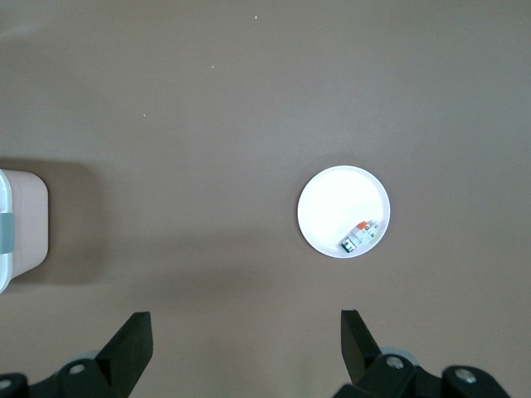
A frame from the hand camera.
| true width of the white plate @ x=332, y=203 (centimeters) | 18.5 |
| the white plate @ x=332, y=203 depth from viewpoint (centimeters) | 64.8 |
